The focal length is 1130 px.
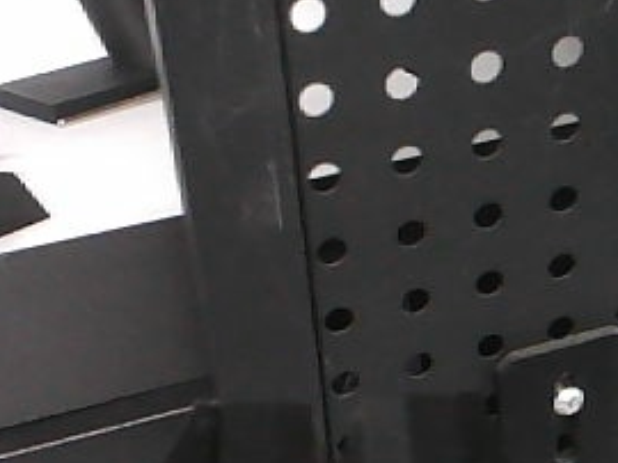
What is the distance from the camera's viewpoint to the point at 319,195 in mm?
212

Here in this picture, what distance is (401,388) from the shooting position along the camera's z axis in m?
0.24

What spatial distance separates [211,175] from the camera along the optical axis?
0.20 metres

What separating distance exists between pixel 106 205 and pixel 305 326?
0.26m

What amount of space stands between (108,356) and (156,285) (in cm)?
2.0

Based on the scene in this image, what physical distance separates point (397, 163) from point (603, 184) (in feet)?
0.14

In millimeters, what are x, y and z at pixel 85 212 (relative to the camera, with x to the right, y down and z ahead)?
(-91, -8, 463)

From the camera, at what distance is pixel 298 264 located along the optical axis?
218 mm

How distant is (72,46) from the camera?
617 millimetres

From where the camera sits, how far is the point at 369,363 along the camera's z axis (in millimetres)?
232

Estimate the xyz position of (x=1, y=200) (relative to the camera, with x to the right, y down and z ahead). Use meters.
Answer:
(-0.124, -0.013, 0.460)

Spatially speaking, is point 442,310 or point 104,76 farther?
point 104,76

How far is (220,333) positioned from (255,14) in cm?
6.6

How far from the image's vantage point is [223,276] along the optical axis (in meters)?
0.22

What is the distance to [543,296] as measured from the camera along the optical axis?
9.25 inches

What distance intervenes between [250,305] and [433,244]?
0.04m

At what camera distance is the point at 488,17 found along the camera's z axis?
203mm

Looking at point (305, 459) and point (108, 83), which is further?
point (108, 83)

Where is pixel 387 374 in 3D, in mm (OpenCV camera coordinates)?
(16, 30, 234)

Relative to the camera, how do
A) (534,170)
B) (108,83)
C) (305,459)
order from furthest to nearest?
(108,83)
(534,170)
(305,459)

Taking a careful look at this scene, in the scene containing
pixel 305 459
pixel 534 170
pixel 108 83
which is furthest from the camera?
pixel 108 83

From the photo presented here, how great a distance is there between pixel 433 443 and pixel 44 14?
55.4cm

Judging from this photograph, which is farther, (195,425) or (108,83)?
(108,83)
